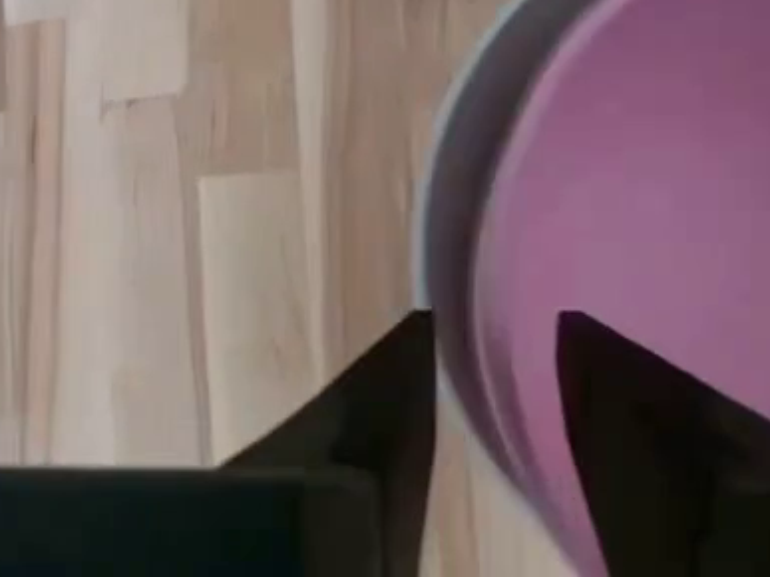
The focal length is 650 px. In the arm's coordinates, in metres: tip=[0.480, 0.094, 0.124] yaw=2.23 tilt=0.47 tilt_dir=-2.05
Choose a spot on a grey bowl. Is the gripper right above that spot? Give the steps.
Grey bowl: pixel (462, 201)
Where the gripper would land: (515, 320)
Gap right in the picture: about -0.011 m
Gap up in the picture: about 0.026 m
Picture right, in the arm's axes = (cos(yaw), sin(yaw)) = (cos(2.23), sin(2.23)) = (-0.612, 0.790)
Picture up, in the arm's axes = (-sin(yaw), cos(yaw)) = (-0.790, -0.612)
Move = gap right * picture right + gap up * picture up = -0.011 * (-0.612, 0.790) + 0.026 * (-0.790, -0.612) = (-0.014, -0.025) m
Target = tip + move = (0.480, 0.094) + (-0.014, -0.025) = (0.466, 0.069) m
Distance to move = sqrt((-0.014)^2 + (-0.025)^2) = 0.029 m
Lined up (within 0.02 m)? 0.029 >= 0.02, so no
